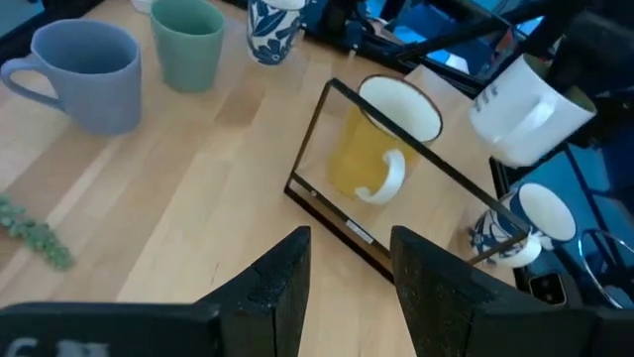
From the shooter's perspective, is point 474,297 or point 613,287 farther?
point 613,287

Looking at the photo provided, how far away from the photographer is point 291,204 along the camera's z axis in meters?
0.40

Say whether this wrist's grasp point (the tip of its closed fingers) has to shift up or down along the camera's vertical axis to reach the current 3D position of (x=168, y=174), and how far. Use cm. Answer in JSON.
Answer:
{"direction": "up", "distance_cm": 2.8}

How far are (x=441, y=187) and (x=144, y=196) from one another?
1.030ft

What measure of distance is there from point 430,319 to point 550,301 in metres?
0.44

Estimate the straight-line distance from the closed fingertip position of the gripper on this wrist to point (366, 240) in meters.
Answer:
0.27

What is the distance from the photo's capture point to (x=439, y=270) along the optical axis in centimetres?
7.2

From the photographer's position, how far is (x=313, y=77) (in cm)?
57.1

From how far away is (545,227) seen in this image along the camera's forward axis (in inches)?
14.78

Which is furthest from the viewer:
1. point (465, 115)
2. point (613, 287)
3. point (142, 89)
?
point (613, 287)

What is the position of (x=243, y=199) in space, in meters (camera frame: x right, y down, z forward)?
(-0.093, 0.022, 0.387)

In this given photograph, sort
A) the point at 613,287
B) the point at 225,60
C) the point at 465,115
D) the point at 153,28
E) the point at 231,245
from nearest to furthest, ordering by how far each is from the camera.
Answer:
the point at 231,245, the point at 153,28, the point at 225,60, the point at 465,115, the point at 613,287

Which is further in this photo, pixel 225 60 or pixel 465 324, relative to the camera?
pixel 225 60

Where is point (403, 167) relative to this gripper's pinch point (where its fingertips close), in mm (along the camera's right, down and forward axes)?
(66, -32, 183)

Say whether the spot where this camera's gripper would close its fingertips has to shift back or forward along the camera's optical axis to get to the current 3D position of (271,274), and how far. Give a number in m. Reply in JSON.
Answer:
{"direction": "back", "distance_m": 0.040}

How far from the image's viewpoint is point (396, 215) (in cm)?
37.2

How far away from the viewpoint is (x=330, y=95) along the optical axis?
0.30 m

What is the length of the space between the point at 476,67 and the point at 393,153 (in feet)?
1.99

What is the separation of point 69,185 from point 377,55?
0.57m

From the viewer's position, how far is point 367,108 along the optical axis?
275 mm

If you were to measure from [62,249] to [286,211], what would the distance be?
0.22m

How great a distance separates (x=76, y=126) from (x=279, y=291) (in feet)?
1.39

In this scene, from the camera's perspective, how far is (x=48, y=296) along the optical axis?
273 mm

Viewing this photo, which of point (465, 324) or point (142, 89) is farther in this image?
point (142, 89)

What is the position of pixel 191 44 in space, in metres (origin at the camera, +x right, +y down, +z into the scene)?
(-0.156, -0.167, 0.387)

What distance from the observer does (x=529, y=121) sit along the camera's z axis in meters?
0.32

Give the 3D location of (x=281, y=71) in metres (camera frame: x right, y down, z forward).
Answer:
(-0.066, -0.189, 0.552)
